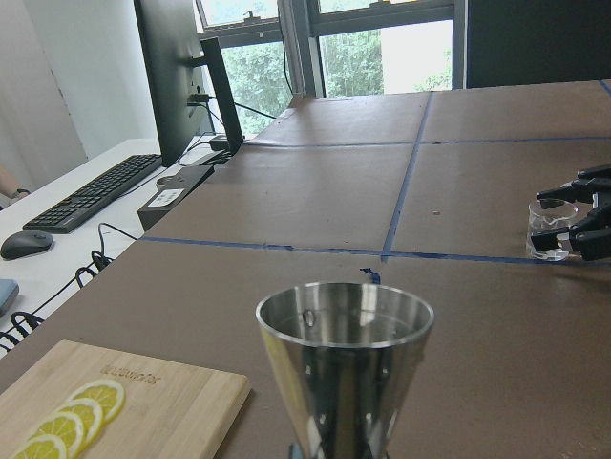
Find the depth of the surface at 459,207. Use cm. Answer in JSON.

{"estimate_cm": 65.7}

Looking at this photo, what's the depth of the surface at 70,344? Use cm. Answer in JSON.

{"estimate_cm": 48.7}

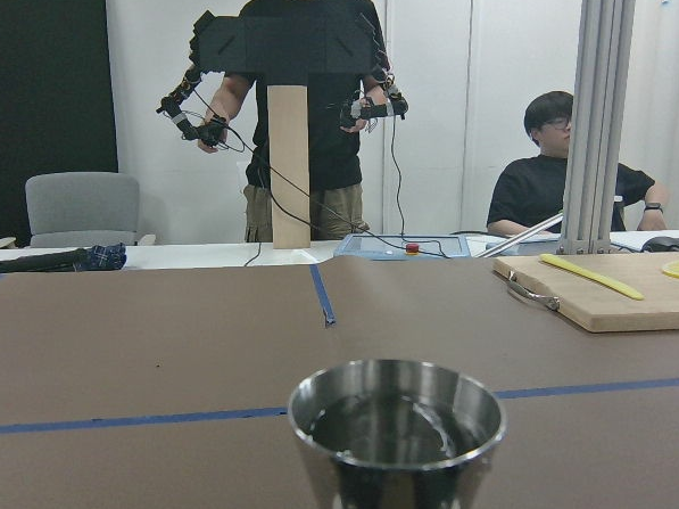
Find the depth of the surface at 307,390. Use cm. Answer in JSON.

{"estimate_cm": 21.7}

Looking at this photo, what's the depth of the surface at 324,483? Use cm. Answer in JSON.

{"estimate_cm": 17.5}

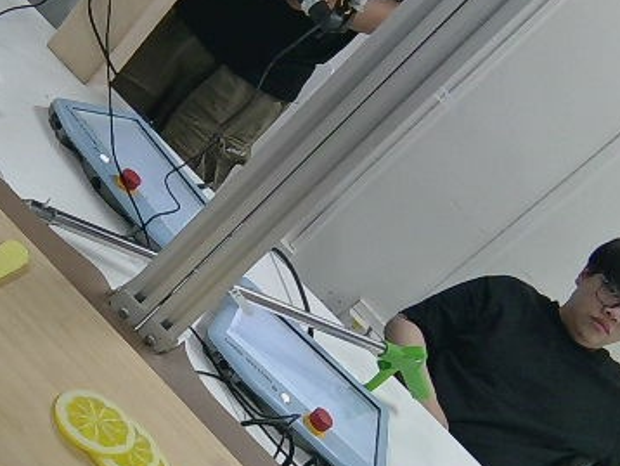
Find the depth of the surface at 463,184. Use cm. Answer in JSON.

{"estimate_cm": 255.9}

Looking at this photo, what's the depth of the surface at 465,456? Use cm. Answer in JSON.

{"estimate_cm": 139.4}

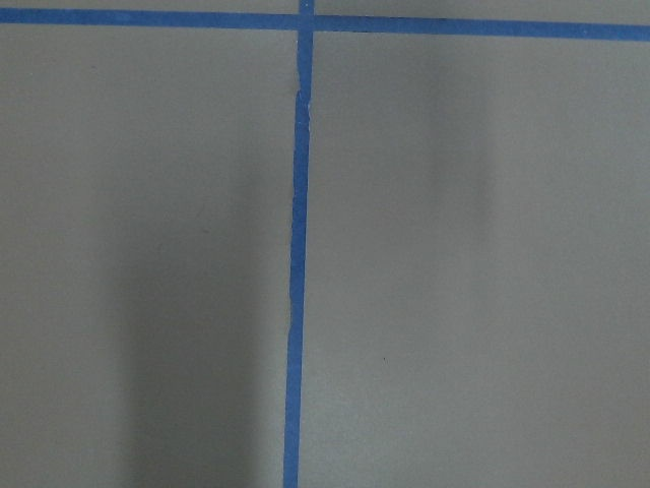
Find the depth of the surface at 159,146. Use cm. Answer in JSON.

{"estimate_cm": 31.2}

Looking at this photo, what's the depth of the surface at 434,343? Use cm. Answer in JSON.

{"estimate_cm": 31.6}

